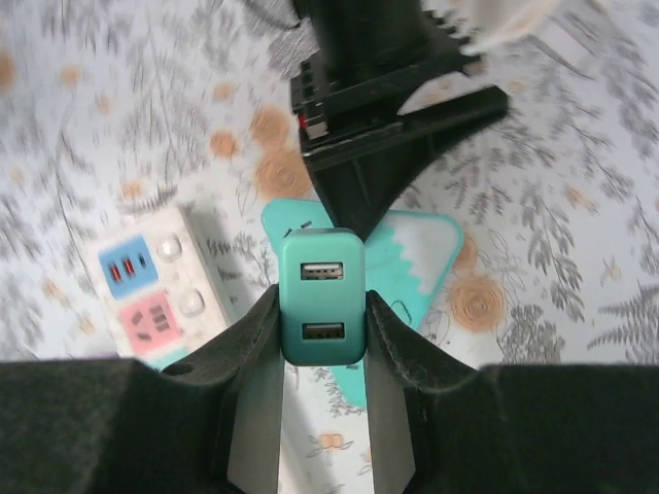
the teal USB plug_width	25mm
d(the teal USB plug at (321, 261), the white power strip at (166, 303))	192mm
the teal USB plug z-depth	119mm
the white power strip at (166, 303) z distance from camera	273mm
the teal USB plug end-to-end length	40mm
